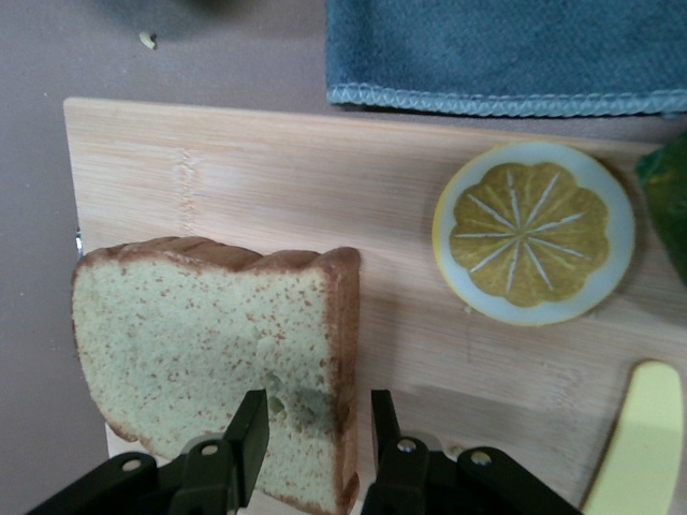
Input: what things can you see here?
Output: a bread slice, a lemon slice, a wooden board, a blue cloth, a pale yellow rounded piece, something leafy green and black gripper fingers
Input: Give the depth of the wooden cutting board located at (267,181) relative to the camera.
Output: 16.2 cm
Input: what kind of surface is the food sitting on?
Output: it's on a light wooden cutting board on a greyish surface.
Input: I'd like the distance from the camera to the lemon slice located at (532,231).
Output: 12.9 cm
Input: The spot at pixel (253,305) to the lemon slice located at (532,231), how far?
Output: 10.1 cm
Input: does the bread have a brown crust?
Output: yes, the bread has a brown crust around its edge.
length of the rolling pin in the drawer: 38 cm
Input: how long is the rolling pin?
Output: 38 cm
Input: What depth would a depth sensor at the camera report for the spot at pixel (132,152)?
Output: 18.3 cm
